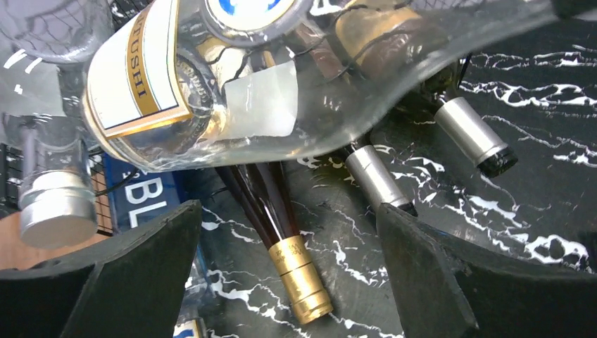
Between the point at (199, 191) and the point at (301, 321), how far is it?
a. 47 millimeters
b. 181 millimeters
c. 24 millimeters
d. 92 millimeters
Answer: b
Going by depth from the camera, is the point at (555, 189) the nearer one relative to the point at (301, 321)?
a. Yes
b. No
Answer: b
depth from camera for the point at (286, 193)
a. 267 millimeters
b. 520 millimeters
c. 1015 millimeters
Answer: a
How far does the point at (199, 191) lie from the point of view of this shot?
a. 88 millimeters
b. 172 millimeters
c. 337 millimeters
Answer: c
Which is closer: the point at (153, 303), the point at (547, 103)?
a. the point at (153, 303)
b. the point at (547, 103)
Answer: a
